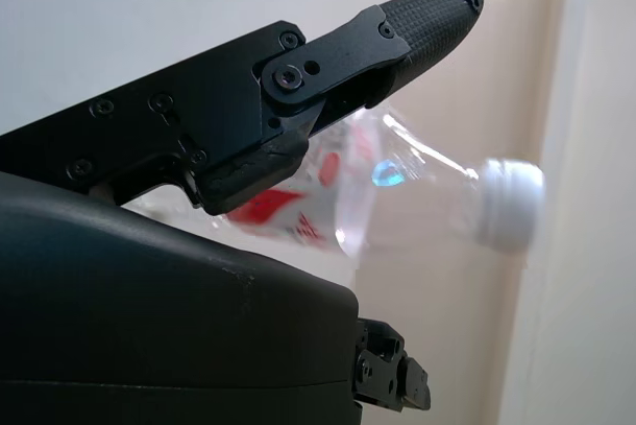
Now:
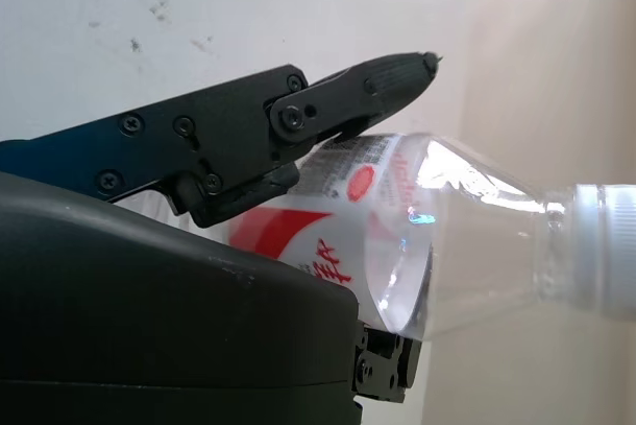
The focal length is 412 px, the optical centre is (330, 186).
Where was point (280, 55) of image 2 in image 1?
out of view
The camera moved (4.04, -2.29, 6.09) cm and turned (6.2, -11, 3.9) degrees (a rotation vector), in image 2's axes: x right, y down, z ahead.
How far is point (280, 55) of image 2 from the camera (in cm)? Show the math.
In image 1: out of view, so can't triangulate
Depth by eye ~ 23.8 cm
